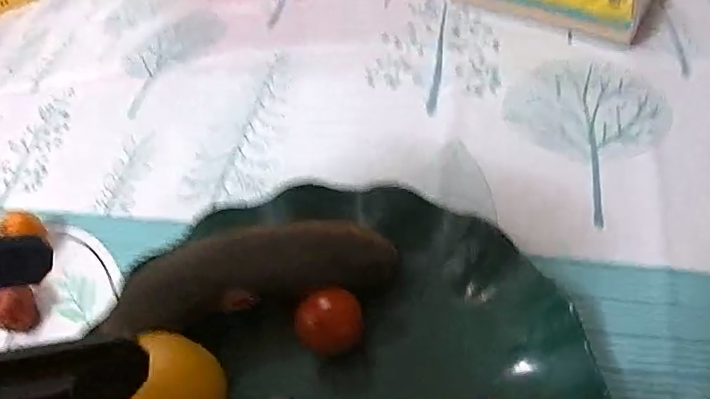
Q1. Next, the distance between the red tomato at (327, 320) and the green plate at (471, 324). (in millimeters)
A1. Approx. 59 millimeters

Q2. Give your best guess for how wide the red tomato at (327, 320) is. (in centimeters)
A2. Approx. 2.9 centimeters

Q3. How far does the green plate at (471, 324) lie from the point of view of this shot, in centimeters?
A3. Approx. 22.5 centimeters

